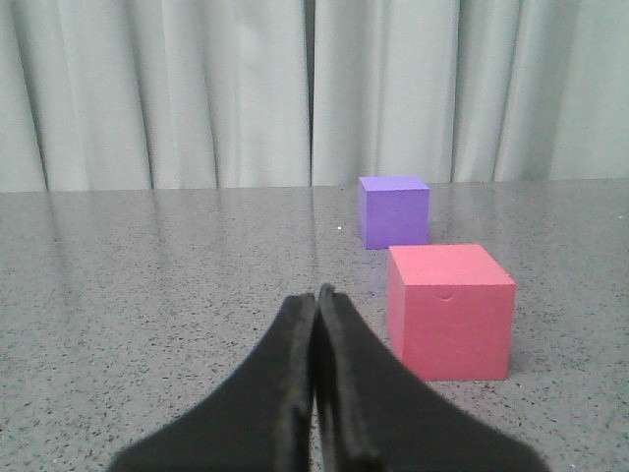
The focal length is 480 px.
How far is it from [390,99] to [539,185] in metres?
0.248

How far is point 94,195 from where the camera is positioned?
2.332ft

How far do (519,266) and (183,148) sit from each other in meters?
0.496

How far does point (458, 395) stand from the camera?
263 millimetres

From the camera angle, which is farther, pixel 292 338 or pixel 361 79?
pixel 361 79

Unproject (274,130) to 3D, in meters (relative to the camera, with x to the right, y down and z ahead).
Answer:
(-0.060, -0.124, 0.715)

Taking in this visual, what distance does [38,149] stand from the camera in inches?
28.21

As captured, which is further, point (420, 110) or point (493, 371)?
point (420, 110)

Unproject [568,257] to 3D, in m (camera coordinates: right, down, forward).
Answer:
(0.231, 0.039, 0.444)

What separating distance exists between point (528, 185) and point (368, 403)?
0.705 metres

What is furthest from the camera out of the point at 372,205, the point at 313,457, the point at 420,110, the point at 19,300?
the point at 420,110

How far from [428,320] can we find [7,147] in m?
0.686

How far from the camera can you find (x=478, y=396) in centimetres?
26.2

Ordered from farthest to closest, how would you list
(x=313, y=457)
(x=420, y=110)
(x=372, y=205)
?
(x=420, y=110)
(x=372, y=205)
(x=313, y=457)

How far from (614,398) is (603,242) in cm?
26.2

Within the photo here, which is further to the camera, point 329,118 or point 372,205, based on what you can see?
point 329,118

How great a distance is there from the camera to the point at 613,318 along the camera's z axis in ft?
1.107

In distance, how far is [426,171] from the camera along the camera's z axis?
2.391ft

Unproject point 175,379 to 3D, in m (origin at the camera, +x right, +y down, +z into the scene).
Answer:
(-0.082, 0.096, 0.283)

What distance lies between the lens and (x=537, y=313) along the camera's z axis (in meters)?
0.346

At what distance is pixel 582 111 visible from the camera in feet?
2.359

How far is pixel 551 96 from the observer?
712 millimetres

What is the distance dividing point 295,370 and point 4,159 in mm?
778
